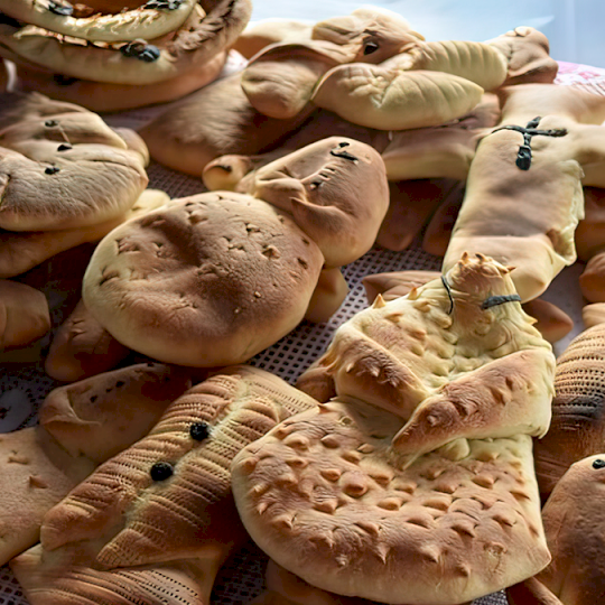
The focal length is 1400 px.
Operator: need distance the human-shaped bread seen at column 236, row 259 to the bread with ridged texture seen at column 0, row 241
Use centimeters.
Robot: 13.6
